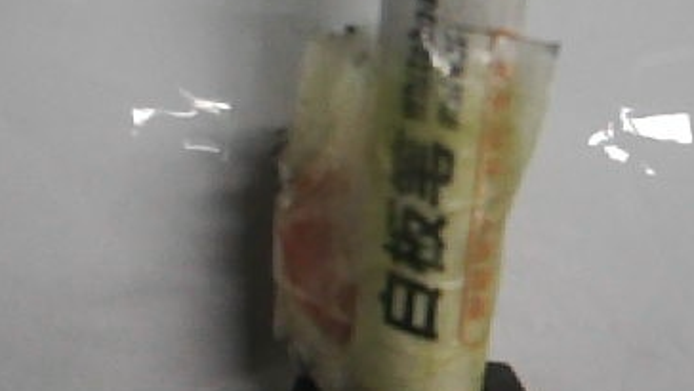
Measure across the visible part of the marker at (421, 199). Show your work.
Real size: about 1.5 cm
Opposite edges: (366, 194), (508, 208)
Size in the image = sqrt((508 - 366)^2 + (208 - 194)^2) = 143 px
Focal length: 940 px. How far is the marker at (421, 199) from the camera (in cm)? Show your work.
Depth = focal length * real size / size in the image = 940 * 1.5 / 143 = 9.9 cm
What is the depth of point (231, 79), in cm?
12.0
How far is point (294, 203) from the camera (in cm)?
10.8
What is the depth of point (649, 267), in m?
0.15
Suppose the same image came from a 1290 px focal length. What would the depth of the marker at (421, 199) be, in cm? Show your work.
Depth = focal length * real size / size in the image = 1290 * 1.5 / 143 = 13.5 cm
